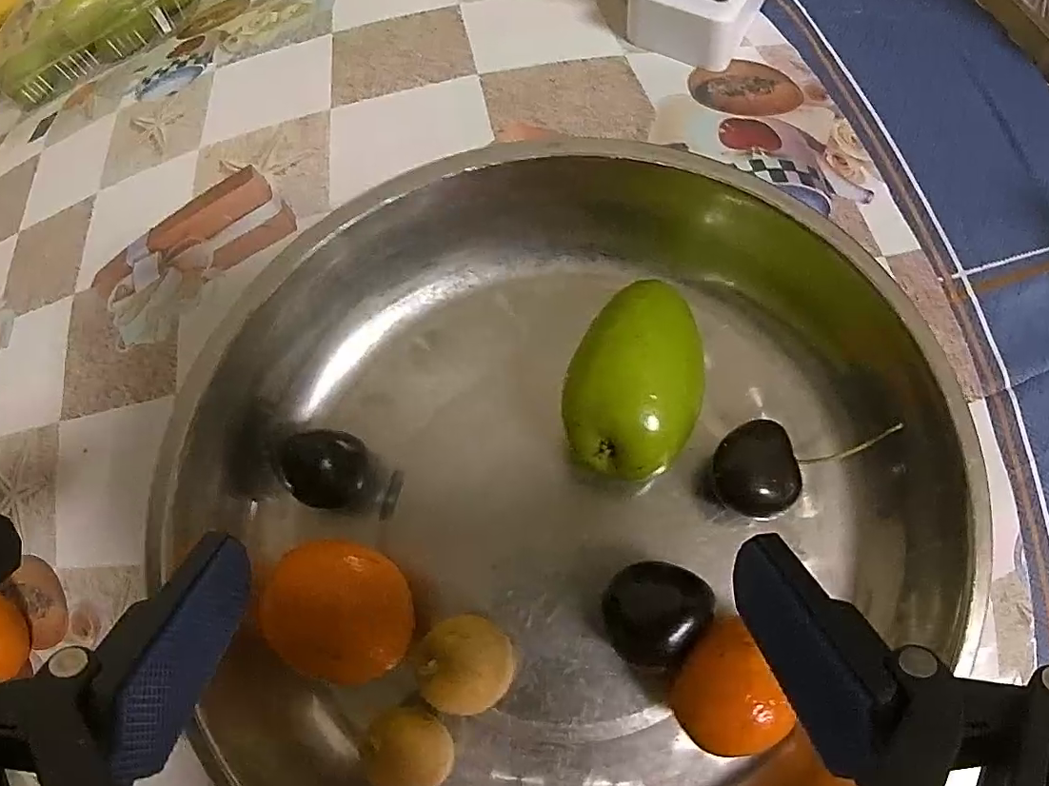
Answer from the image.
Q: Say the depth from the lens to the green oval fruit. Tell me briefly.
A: Around 0.140 m.
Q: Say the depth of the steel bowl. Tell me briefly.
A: Around 0.121 m.
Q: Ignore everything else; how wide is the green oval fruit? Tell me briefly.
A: 0.036 m wide.
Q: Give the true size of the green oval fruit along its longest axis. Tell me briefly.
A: Looks like 0.055 m.
